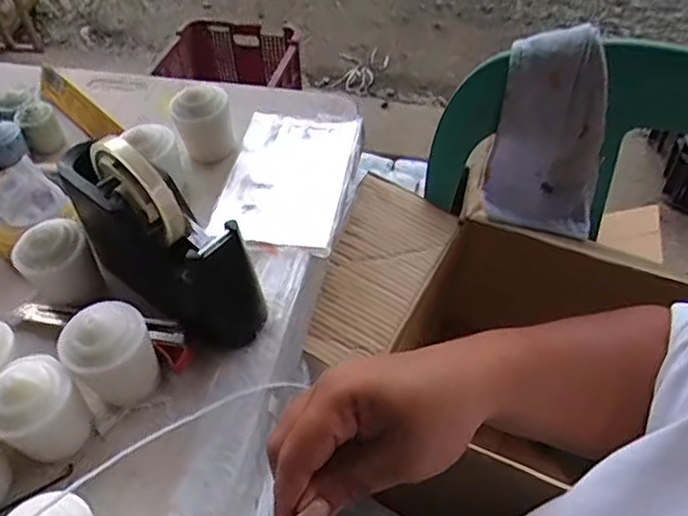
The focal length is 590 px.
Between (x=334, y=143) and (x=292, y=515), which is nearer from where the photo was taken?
(x=292, y=515)

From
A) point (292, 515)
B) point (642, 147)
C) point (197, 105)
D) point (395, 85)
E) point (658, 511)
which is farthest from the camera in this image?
point (395, 85)

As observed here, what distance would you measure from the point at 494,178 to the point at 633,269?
186mm

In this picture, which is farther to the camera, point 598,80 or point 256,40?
point 256,40

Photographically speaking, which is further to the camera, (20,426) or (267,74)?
(267,74)

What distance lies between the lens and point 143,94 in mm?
706

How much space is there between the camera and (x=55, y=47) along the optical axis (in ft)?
7.367

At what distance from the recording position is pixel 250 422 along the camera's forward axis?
422 mm

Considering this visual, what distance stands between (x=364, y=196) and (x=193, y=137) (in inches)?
8.28

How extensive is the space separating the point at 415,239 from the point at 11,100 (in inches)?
18.01

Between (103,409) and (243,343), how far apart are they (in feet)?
0.361

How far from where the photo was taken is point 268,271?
1.651 feet

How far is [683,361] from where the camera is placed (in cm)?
31.9

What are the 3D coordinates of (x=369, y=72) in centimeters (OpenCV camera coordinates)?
(8.9, -65.2, 207.8)

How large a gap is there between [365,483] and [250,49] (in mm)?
1673

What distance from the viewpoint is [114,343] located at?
388 millimetres

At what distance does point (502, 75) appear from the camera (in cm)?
67.3

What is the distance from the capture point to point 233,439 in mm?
414

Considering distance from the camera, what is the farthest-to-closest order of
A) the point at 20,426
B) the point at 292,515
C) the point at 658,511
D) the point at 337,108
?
the point at 337,108, the point at 20,426, the point at 292,515, the point at 658,511

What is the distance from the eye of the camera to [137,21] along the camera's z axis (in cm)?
243.7

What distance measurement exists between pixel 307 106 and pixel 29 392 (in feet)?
1.353

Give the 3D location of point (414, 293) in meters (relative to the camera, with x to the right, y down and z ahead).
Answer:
(0.075, 0.038, 0.632)

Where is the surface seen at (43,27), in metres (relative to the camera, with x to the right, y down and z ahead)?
(-1.202, -0.923, 2.371)
